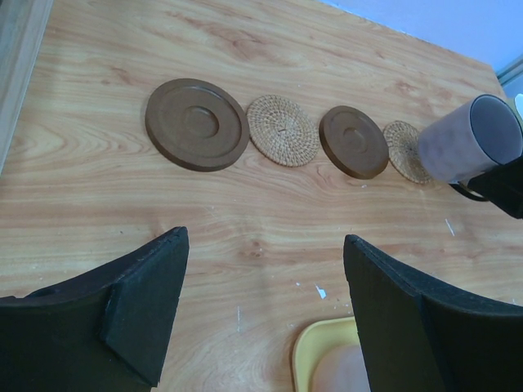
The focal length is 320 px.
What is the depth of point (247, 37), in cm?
43.2
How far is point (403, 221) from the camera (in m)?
0.42
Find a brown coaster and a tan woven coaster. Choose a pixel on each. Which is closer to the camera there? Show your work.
Brown coaster: at (197, 124), depth ≈ 33.6 cm
Tan woven coaster: at (283, 134), depth ≈ 38.5 cm
Compare the depths: 33.6 < 38.5
Closer: brown coaster
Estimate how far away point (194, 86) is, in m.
0.35
